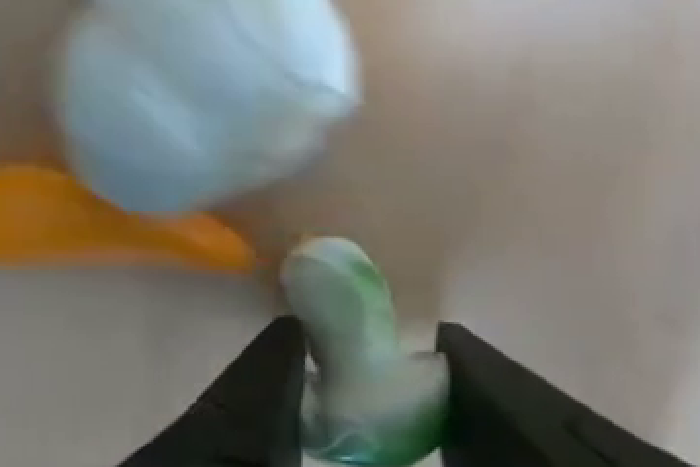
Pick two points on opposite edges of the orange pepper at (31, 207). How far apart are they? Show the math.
Actual span ≈ 1.4 cm
Opposite edges: (30, 263), (33, 165)
Span in the image = √((33 − 30)² + (263 − 165)²) = 98 px
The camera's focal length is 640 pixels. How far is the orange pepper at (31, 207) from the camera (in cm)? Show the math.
Distance from the camera = focal length × actual span ÷ span in the image = 640 × 1.4 ÷ 98 = 9.1 cm
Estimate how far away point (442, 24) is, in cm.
9.2
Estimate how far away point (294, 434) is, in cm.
6.7
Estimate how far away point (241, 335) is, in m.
0.113
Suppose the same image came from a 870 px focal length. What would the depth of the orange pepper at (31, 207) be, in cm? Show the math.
Distance from the camera = focal length × actual span ÷ span in the image = 870 × 1.4 ÷ 98 = 12.4 cm
